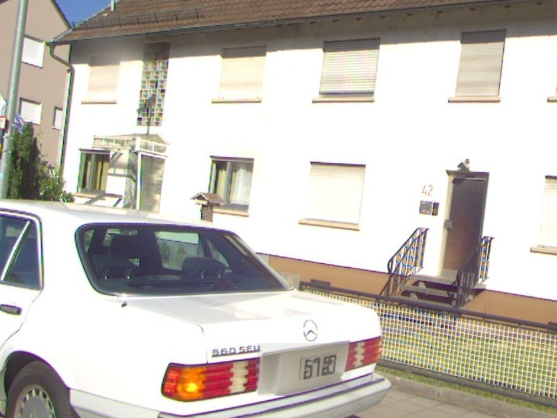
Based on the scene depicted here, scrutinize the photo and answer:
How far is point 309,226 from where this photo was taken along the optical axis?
15030mm

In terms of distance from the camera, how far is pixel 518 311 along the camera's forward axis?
11.5 meters

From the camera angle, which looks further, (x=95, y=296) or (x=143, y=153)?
(x=143, y=153)

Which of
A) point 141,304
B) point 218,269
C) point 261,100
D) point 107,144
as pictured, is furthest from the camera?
point 107,144

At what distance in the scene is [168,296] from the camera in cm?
392

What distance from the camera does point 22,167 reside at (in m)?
12.2

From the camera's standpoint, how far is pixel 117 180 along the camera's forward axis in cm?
1989

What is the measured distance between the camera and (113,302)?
11.8ft

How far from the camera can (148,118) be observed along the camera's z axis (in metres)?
19.3

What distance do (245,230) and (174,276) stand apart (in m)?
12.4

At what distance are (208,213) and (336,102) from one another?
372 centimetres

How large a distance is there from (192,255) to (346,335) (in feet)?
3.56

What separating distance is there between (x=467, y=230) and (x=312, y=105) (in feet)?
15.8

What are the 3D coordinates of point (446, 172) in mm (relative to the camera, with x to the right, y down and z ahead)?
(3339, -719, 12806)

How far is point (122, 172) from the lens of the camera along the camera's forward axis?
19736mm

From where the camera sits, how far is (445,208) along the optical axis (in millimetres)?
12858

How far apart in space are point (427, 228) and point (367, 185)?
1.77 metres

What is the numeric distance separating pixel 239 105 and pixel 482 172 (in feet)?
22.6

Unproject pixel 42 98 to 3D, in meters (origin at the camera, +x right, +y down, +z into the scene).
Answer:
(-10.59, -4.84, 33.18)

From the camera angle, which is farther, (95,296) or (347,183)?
(347,183)

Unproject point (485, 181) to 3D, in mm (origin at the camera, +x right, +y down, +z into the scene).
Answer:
(4009, -534, 12331)

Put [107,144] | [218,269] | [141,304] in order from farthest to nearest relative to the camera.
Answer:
1. [107,144]
2. [218,269]
3. [141,304]

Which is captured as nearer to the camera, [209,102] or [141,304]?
[141,304]
